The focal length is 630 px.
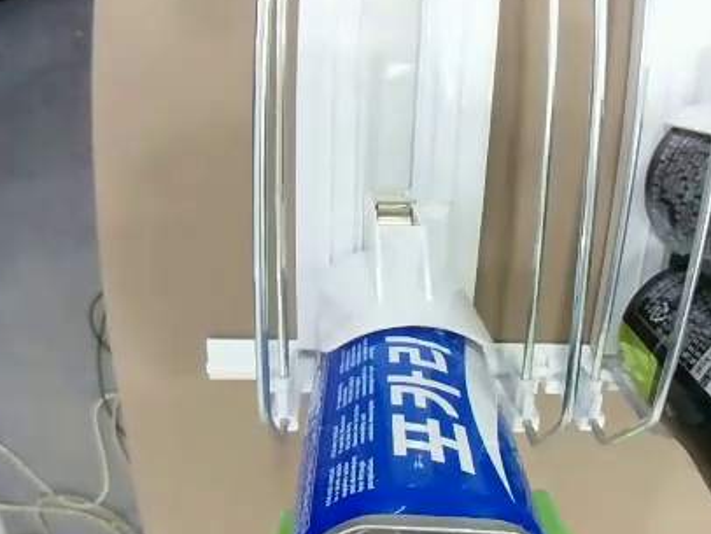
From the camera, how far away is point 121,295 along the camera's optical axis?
0.783 ft

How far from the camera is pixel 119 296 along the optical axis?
23.9 cm

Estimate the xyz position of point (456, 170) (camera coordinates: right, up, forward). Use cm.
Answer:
(3.4, 3.4, 21.5)

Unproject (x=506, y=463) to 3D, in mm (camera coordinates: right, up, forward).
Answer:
(29, -38, 116)

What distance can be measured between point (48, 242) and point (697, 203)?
1.269 meters

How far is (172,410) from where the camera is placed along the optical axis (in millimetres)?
255

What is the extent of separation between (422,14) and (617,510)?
0.777 ft

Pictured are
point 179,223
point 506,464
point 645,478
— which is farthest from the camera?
point 645,478

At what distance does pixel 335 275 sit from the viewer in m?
0.213

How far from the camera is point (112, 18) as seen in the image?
205 millimetres

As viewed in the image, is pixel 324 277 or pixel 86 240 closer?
pixel 324 277

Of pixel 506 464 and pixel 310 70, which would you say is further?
pixel 310 70

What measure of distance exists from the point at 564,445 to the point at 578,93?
0.149m

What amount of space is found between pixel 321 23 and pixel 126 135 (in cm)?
8.0

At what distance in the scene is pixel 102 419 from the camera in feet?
4.332

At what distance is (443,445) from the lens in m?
0.114

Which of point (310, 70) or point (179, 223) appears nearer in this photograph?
point (310, 70)

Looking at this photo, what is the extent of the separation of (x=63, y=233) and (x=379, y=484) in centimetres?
125.0

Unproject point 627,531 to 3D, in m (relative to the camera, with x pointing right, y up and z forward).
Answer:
(0.136, -0.129, 0.275)

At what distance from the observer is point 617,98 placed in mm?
209

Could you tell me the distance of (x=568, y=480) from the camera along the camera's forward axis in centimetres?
26.5

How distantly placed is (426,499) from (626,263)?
15.8 centimetres

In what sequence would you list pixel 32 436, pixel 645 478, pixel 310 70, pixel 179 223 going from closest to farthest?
pixel 310 70 → pixel 179 223 → pixel 645 478 → pixel 32 436
